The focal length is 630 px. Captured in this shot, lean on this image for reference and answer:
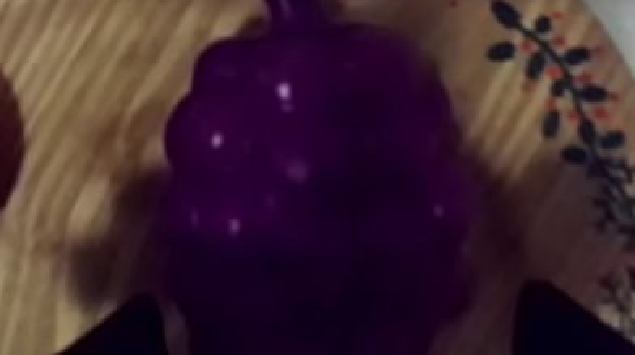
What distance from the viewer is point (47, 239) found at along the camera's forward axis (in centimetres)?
16.0

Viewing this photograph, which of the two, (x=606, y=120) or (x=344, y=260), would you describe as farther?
(x=606, y=120)

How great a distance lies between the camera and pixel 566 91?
151mm

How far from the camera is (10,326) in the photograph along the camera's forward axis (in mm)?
163

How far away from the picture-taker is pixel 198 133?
116mm

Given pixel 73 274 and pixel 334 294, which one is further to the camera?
pixel 73 274

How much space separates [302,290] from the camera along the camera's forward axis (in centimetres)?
11.2

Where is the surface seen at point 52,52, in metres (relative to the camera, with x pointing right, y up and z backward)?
(-0.069, 0.032, -0.152)

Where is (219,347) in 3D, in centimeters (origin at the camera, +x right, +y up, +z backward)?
(-1.9, -3.3, -11.8)

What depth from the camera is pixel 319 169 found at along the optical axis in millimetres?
109

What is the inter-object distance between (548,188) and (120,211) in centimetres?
11.1

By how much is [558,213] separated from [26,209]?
14.2 centimetres

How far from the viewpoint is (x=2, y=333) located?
16.3 centimetres

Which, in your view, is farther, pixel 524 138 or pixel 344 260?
pixel 524 138

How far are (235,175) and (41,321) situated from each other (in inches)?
3.60

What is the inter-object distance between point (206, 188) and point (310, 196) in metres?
0.020

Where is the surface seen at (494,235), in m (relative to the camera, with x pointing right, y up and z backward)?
(0.046, -0.015, -0.159)

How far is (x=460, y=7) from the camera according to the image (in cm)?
14.9

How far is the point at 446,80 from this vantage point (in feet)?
0.500

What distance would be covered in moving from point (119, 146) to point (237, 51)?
0.058 meters

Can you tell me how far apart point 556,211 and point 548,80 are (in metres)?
0.034
